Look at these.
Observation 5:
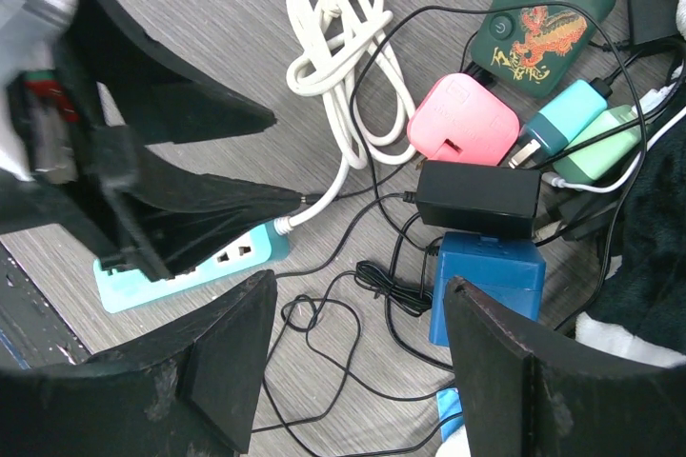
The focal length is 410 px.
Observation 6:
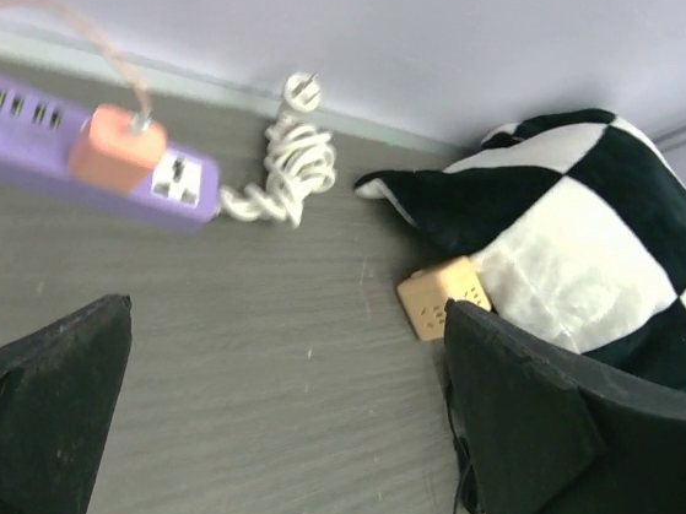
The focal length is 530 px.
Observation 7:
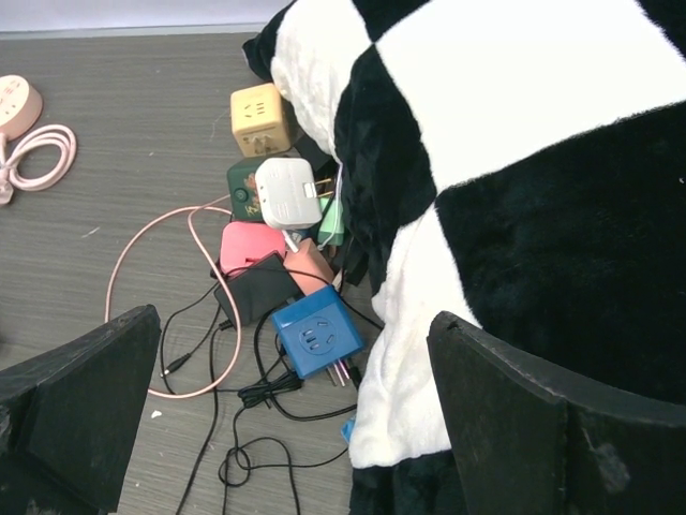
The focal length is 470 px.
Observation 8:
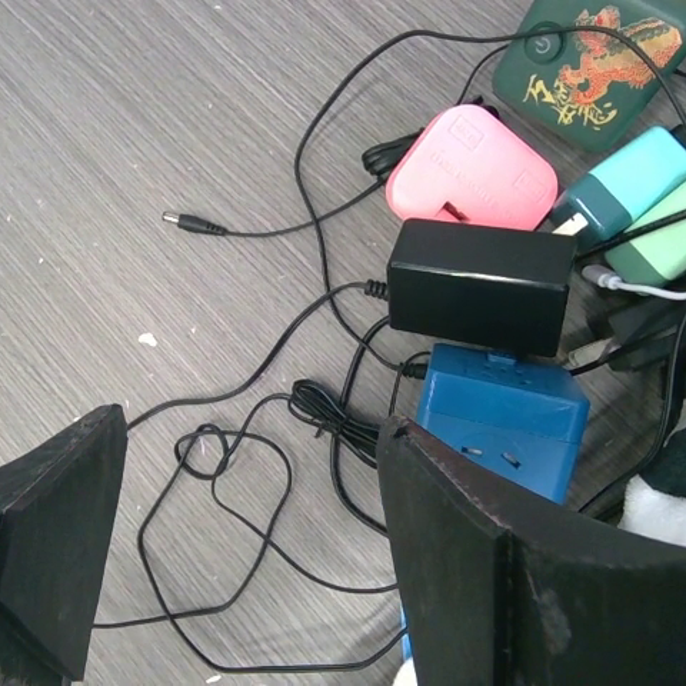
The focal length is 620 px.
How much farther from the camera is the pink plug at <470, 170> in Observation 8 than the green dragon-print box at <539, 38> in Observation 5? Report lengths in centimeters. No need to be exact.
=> 4 cm.
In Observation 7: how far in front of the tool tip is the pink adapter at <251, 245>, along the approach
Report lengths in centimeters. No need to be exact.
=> Approximately 23 cm.
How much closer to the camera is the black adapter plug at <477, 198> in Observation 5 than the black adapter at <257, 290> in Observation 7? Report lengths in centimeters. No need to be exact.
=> 19 cm.
